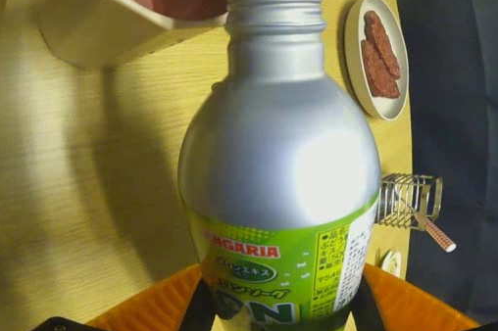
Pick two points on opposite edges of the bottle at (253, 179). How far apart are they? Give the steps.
Actual size ≈ 5.8 cm
Endpoints: (183, 201), (375, 143)
Size in the image = sqrt((375 - 183)^2 + (201 - 143)^2) = 201 px
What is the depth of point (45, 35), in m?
0.156
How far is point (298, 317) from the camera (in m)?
0.099
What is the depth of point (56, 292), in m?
0.165
